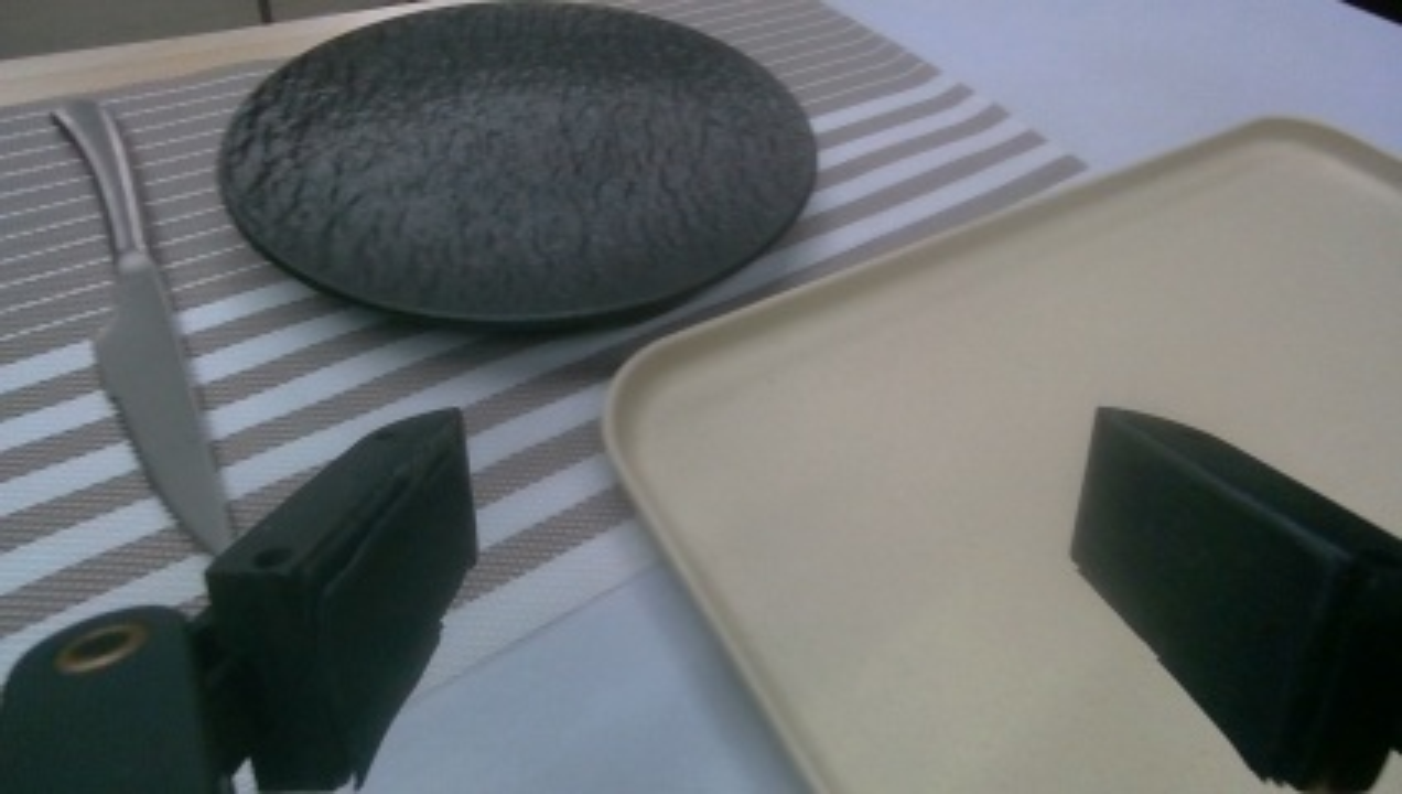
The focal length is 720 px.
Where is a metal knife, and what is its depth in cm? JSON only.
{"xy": [137, 349], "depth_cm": 20.8}
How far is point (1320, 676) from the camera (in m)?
0.064
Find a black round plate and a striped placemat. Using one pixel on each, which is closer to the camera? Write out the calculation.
Black round plate: pixel (514, 163), depth ≈ 27.0 cm
Striped placemat: pixel (312, 372), depth ≈ 21.1 cm
Depths: 21.1 < 27.0
Closer to the camera: striped placemat
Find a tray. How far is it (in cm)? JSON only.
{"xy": [848, 431], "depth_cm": 21.1}
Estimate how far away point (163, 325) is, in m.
0.213
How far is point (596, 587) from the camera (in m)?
0.177
